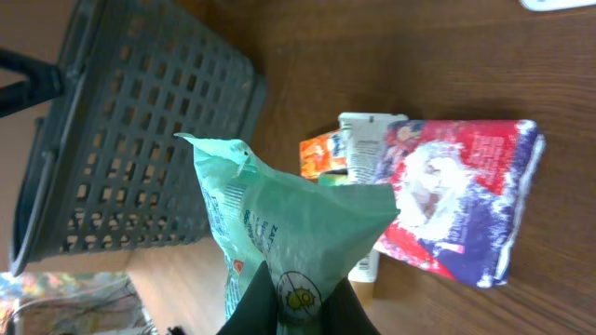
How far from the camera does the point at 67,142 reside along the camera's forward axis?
337 mm

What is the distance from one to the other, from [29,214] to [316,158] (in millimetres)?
490

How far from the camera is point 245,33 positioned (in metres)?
0.66

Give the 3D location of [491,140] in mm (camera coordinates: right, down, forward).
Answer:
(154, -20, 237)

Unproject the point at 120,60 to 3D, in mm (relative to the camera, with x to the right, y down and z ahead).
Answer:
(-208, -127, 357)

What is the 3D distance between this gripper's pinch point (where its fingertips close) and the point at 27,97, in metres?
0.16

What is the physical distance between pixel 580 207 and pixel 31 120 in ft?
2.80

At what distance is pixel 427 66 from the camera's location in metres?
0.35

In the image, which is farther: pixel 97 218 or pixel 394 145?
pixel 97 218

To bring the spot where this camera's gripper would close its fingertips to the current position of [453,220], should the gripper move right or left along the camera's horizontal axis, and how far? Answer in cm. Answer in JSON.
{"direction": "right", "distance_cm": 12.5}

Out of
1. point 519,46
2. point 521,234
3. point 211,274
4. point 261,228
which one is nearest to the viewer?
point 261,228

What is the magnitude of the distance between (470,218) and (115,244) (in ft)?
1.45

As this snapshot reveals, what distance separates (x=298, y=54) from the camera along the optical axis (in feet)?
1.70

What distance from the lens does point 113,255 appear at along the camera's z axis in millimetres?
820

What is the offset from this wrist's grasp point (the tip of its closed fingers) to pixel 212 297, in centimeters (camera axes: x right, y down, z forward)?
(-14.6, 19.6, 43.7)

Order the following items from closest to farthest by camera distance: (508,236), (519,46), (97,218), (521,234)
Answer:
1. (508,236)
2. (521,234)
3. (519,46)
4. (97,218)

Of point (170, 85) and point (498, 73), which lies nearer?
point (498, 73)

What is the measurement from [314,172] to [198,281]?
341 mm

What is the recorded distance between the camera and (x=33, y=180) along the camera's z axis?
53.4 cm

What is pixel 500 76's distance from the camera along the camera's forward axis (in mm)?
293

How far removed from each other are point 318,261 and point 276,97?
1.587ft

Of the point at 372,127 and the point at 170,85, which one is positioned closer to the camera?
the point at 372,127

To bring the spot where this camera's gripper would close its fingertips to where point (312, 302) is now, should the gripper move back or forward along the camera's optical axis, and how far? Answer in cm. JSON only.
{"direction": "back", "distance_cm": 2.8}

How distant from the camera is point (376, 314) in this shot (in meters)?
0.33

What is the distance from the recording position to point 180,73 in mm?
429

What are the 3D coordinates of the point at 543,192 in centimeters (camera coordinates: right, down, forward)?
(20.8, 2.1, 25.1)

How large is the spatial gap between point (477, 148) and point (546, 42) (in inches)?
5.22
